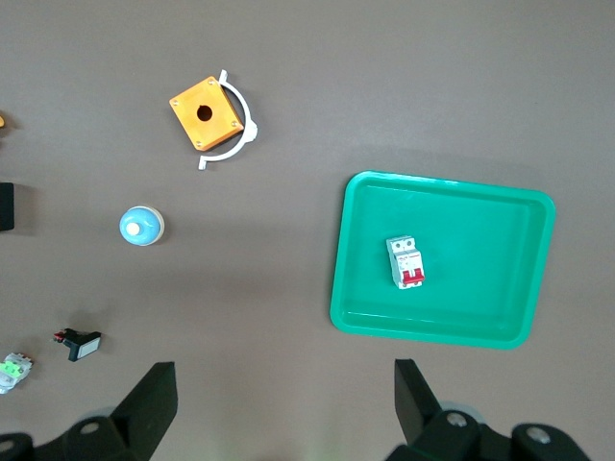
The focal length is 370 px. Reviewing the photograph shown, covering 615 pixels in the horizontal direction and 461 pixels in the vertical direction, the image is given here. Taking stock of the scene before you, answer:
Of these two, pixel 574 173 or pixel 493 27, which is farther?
pixel 574 173

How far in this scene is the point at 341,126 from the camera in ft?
1.898

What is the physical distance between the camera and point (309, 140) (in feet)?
1.909

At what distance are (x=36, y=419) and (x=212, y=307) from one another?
38.4 centimetres

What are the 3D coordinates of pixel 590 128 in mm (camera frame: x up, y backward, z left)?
(164, -580, -443)

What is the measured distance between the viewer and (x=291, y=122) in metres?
0.577

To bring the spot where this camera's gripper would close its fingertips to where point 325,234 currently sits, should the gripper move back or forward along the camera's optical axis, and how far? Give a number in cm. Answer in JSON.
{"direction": "forward", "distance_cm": 44.2}

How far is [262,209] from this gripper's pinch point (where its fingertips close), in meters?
0.450

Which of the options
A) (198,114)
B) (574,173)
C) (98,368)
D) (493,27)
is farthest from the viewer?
(98,368)

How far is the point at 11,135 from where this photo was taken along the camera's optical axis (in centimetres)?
57.7

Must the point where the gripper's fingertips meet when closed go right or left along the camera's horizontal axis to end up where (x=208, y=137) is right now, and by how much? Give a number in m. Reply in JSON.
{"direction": "left", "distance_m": 0.132}

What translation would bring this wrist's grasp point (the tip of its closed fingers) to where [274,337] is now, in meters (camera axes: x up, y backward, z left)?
(-0.120, -0.470, 0.050)

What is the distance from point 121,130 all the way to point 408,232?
0.484 meters

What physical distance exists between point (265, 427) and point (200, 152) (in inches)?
19.35

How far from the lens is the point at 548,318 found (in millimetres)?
631

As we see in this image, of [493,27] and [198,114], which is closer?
[198,114]

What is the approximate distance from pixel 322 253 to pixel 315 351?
0.572 ft

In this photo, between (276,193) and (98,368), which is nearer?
(276,193)

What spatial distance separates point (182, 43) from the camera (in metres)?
0.557

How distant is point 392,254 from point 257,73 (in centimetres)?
34.6

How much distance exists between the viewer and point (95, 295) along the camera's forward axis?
24.38 inches

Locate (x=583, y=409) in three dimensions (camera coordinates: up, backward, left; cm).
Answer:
(-31.8, -65.9, -49.0)

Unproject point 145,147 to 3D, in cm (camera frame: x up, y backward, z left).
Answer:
(13.3, -58.1, 25.8)

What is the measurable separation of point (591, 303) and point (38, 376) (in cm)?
96.1

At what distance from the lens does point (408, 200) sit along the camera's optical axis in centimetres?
59.7

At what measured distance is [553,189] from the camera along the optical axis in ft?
1.954

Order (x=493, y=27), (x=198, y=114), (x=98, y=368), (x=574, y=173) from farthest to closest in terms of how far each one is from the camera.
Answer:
(x=98, y=368) → (x=574, y=173) → (x=493, y=27) → (x=198, y=114)
